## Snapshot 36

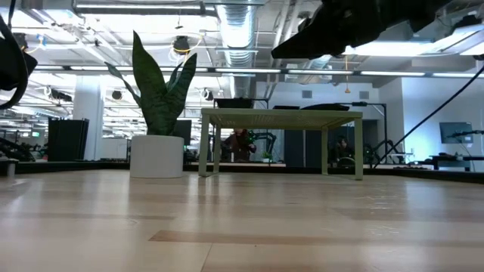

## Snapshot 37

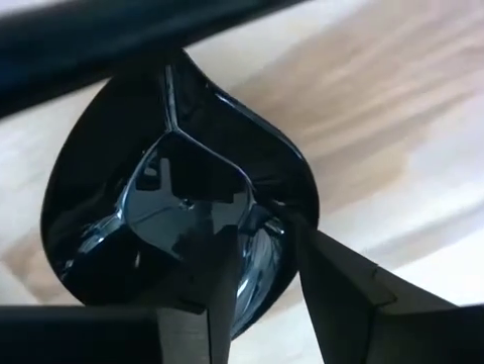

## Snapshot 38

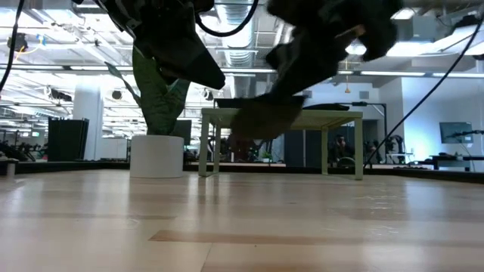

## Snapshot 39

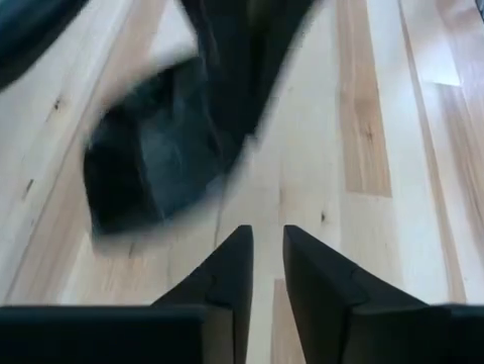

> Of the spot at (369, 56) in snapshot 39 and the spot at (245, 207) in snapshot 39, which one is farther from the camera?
The spot at (369, 56) in snapshot 39.
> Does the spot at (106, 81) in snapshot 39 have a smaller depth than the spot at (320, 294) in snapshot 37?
No.
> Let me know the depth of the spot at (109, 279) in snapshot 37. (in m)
0.112 m.
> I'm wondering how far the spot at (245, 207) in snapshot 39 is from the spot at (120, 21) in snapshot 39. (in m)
0.234 m.
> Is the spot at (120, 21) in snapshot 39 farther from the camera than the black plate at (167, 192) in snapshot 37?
Yes.
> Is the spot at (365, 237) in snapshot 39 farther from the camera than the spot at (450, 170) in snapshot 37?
Yes.
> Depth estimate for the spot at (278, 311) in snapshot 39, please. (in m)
0.207 m.
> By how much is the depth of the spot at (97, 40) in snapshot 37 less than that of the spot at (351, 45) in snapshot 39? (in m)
0.235 m.
